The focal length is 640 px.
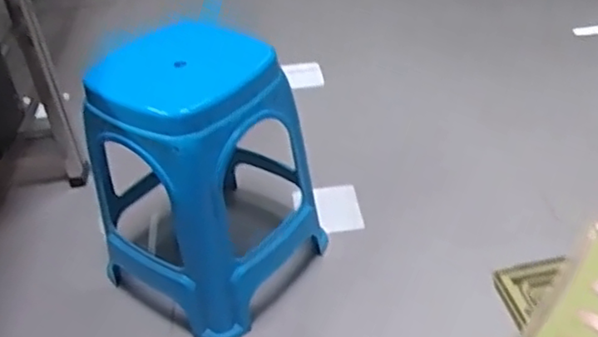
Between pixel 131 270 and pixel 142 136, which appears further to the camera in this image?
pixel 131 270

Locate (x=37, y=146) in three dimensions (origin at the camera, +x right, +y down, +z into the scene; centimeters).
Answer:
(-61.0, -5.0, 148.2)

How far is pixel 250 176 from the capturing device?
59.55 inches

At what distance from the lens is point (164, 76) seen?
1.067 metres

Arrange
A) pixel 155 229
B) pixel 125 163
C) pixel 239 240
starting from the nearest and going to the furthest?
pixel 125 163, pixel 155 229, pixel 239 240

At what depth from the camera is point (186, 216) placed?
3.382 feet

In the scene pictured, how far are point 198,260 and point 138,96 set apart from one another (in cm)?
29.1

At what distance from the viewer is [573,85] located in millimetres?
2561

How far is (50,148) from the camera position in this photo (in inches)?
59.03

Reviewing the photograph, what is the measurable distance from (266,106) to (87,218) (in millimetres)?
605

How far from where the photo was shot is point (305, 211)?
121.2 cm

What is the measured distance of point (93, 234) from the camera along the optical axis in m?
1.403

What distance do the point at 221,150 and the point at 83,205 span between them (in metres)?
0.594

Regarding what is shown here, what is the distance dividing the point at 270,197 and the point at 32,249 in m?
0.554

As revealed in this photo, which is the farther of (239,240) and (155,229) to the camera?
(239,240)

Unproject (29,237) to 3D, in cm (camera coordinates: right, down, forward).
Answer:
(-58.4, 15.0, 137.1)

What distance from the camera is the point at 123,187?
49.14 inches

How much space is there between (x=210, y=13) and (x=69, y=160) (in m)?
0.606

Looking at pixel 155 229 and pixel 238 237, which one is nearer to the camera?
pixel 155 229

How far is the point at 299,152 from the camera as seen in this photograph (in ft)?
3.851

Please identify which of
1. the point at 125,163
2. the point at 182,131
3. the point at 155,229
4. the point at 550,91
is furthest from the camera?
the point at 550,91

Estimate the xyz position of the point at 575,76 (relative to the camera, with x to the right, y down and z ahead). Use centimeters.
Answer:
(108.8, -36.2, 254.5)

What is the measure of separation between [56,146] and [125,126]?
1.802ft
